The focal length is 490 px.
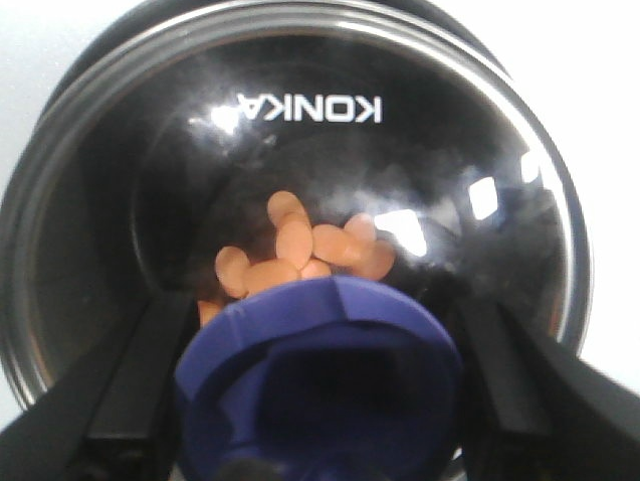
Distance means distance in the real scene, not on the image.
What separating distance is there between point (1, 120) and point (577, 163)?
10.77 inches

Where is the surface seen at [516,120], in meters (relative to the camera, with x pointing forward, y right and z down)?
(0.142, 0.057, -0.035)

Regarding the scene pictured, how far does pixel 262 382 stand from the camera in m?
0.091

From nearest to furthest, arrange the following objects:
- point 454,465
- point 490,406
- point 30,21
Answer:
point 490,406 → point 454,465 → point 30,21

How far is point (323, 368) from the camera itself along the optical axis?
9.1 centimetres

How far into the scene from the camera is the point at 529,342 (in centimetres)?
9.1

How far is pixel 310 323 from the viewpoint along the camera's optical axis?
0.088 m

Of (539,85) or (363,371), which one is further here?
(539,85)

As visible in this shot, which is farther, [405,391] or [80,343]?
[80,343]

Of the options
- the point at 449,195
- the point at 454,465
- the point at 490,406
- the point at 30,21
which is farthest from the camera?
the point at 30,21

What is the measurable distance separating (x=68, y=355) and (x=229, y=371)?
94mm

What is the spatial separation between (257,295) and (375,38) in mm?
89

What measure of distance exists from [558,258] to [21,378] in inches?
6.48

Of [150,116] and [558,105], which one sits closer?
[150,116]

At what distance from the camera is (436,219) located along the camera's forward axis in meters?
0.161

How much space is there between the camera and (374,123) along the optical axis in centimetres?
15.6

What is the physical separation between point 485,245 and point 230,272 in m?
0.087

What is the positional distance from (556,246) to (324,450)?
0.312 ft

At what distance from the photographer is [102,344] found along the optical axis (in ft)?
0.295

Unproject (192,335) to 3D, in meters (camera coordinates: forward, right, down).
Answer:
(0.102, -0.026, 0.019)

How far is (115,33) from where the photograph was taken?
149 mm

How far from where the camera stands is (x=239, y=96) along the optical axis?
6.03 inches

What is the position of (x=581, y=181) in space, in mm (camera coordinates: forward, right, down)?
(242, 128, -29)
